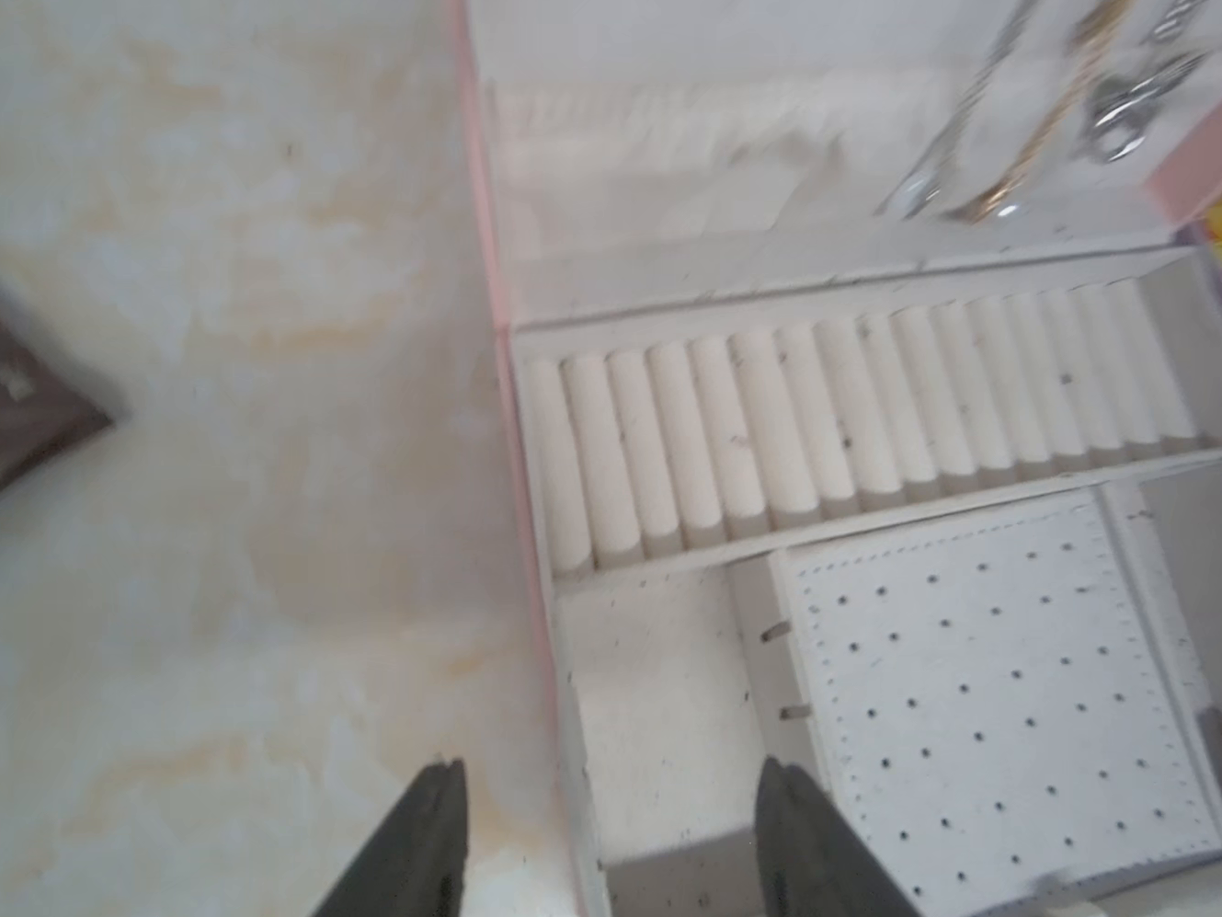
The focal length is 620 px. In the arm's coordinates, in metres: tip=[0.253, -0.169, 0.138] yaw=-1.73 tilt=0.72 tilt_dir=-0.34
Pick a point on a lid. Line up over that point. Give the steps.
Lid: at (735, 14)
Going straight down, the gripper lands at: (536, 670)
Gap right in the image ≈ 0.029 m
Gap up in the image ≈ 0.131 m
Image right, in the arm's axes = (cos(yaw), sin(yaw)) = (cos(-1.73), sin(-1.73)) = (-0.159, -0.987)
Image up, in the arm's axes = (-sin(yaw), cos(yaw)) = (0.987, -0.159)
Move = gap right × image right + gap up × image up = 0.029 × (-0.159, -0.987) + 0.131 × (0.987, -0.159) = (0.125, -0.049) m
New position = tip + move = (0.253, -0.169) + (0.125, -0.049) = (0.378, -0.218) m
Length of the move = √(0.125² + (-0.049)²) = 0.134 m
Lined up to begin with (within 0.02 m)? 0.134 ≥ 0.02, so no
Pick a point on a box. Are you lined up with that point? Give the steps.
Box: at (919, 546)
Going straight down, the gripper lands at: (536, 670)
Gap right in the image ≈ 0.106 m
Gap up in the image ≈ 0.037 m
Image right, in the arm's axes = (cos(yaw), sin(yaw)) = (cos(-1.73), sin(-1.73)) = (-0.159, -0.987)
Image up, in the arm's axes = (-sin(yaw), cos(yaw)) = (0.987, -0.159)
Move = gap right × image right + gap up × image up = 0.106 × (-0.159, -0.987) + 0.037 × (0.987, -0.159) = (0.020, -0.111) m
New position = tip + move = (0.253, -0.169) + (0.020, -0.111) = (0.273, -0.280) m
Length of the move = √(0.020² + (-0.111)²) = 0.113 m
Lined up (within 0.02 m)? 0.113 ≥ 0.02, so no
